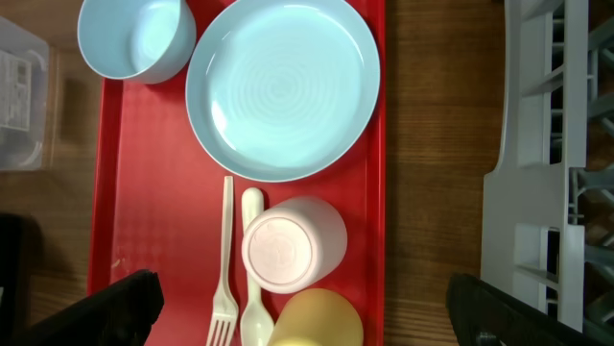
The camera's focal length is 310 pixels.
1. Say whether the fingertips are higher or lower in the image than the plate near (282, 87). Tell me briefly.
In the image, the fingertips appear lower than the plate near (282, 87).
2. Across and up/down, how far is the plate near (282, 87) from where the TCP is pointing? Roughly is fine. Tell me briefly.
Shift 2 cm to the left and 2 cm up.
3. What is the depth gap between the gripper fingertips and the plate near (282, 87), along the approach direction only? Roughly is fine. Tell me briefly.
Roughly 24 cm ahead of the tips.
